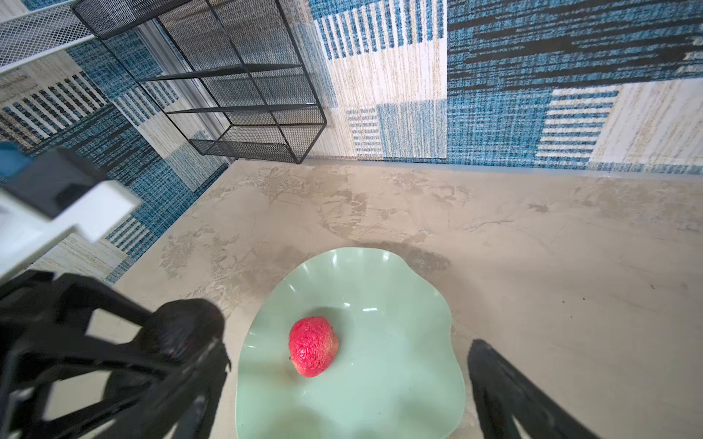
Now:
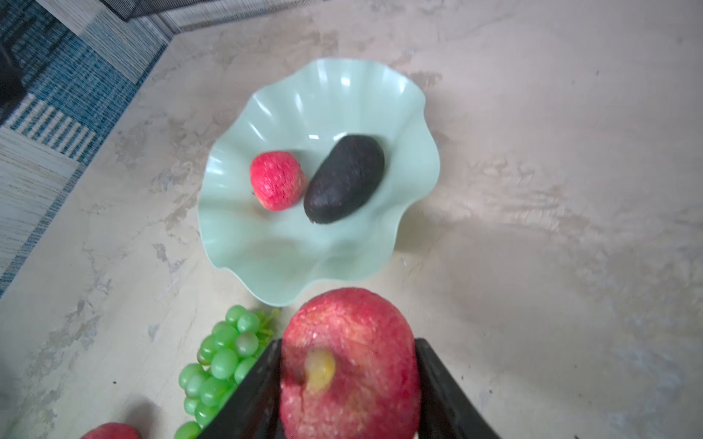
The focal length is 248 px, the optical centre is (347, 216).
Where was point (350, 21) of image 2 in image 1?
[378, 189]
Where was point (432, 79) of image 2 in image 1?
[443, 263]
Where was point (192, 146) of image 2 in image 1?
[229, 270]
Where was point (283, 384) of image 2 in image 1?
moved
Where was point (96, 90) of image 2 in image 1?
[162, 197]
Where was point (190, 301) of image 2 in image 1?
out of view
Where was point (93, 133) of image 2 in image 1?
[148, 230]
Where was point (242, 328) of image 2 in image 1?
out of view
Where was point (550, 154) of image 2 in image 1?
[547, 374]
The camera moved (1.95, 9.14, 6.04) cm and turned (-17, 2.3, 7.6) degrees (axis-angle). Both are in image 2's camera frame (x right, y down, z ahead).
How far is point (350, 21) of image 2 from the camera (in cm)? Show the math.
In image 1: (378, 189)
Lens distortion: small, but non-square pixels can throw off triangulation
Estimated depth ≈ 38.6 cm
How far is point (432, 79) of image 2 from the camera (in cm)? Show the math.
In image 1: (443, 263)
Lens distortion: small, but non-square pixels can throw off triangulation
Estimated depth ≈ 28.9 cm
